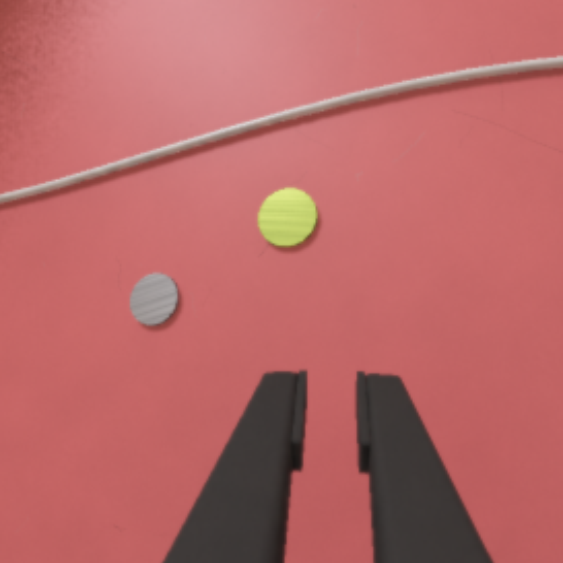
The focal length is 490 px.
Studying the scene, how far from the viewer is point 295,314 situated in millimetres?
156

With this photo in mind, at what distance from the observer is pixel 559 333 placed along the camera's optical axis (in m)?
0.13

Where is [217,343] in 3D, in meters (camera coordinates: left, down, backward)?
(0.019, 0.019, -0.162)

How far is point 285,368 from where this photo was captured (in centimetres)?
15.4

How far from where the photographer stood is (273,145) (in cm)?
17.1

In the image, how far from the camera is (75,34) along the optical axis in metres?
0.21

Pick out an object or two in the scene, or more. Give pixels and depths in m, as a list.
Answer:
- coin (287, 217): 0.162 m

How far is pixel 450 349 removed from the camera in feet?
0.46

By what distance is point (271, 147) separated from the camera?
0.563ft

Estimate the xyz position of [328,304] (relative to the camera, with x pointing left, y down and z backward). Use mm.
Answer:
(-16, 7, -154)

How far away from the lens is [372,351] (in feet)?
0.48
